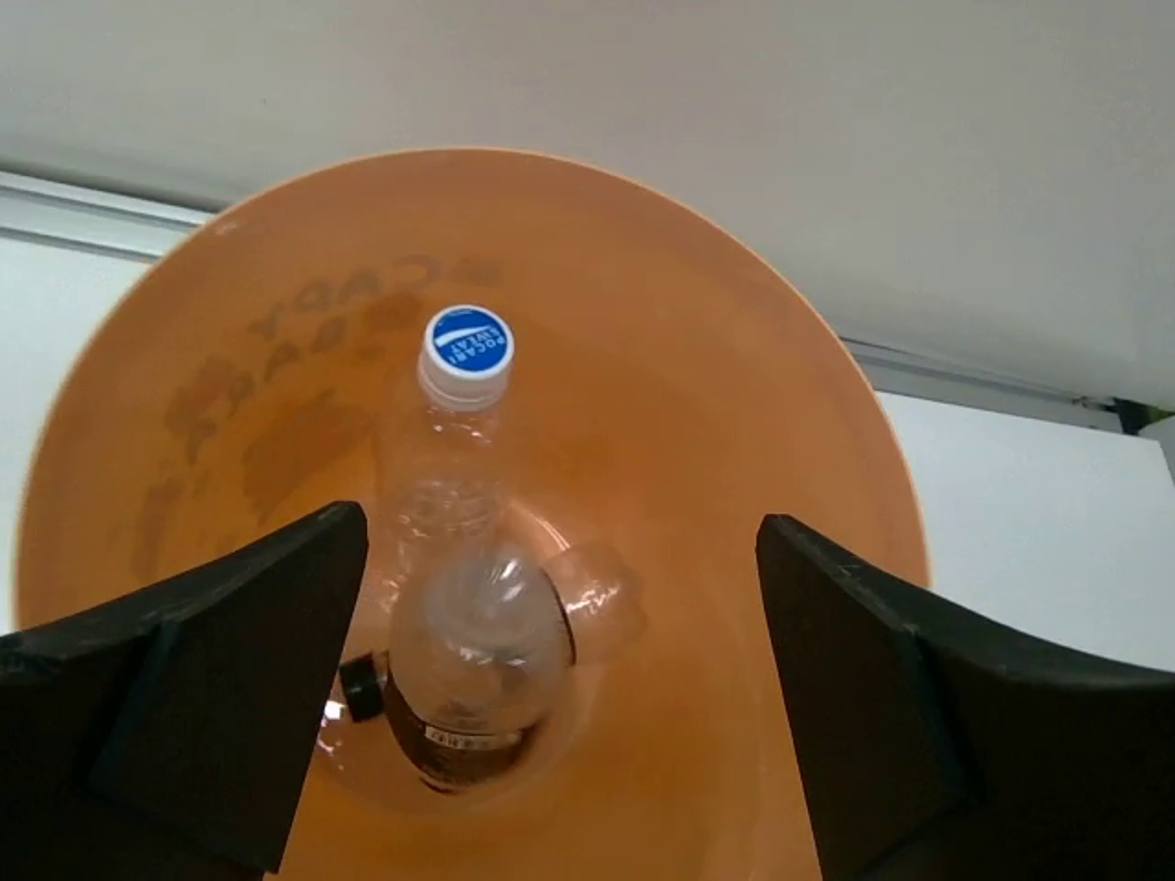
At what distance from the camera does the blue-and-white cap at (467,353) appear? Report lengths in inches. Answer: about 9.1 in
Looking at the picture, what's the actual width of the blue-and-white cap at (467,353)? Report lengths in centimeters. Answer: about 2.8 cm
